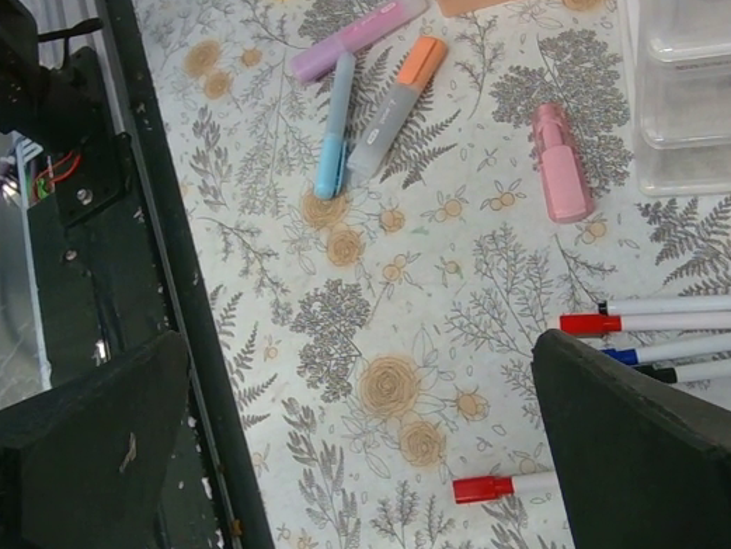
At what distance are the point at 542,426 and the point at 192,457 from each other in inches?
9.45

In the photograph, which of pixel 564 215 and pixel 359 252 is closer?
pixel 564 215

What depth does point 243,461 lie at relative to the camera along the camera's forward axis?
420mm

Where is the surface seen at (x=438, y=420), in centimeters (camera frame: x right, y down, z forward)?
(4.5, 9.0, 37.5)

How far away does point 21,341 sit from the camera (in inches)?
20.60

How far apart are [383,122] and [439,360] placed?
0.582 ft

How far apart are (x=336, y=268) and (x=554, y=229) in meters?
0.152

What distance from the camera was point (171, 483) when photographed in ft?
1.399

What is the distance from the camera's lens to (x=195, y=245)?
49.0 centimetres

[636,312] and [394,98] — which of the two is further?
[394,98]

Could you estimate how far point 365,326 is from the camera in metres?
0.413

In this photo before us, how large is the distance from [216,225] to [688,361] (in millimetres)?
347

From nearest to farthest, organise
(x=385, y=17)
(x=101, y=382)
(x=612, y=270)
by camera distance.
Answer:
(x=101, y=382) → (x=612, y=270) → (x=385, y=17)

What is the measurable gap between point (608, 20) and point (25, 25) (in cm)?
45.1

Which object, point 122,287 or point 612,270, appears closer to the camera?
point 612,270

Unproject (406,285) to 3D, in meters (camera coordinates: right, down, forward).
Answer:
(0.027, 0.008, 0.411)

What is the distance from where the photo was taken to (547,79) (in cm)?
42.1

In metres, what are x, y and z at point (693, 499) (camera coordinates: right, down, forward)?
(0.042, 0.029, 0.077)

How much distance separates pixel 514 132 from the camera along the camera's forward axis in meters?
0.418

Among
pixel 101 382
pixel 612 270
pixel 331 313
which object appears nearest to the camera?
pixel 101 382

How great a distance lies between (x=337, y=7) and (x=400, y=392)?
1.091 ft

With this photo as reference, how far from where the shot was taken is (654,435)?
8.7 centimetres

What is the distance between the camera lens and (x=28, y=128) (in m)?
0.526
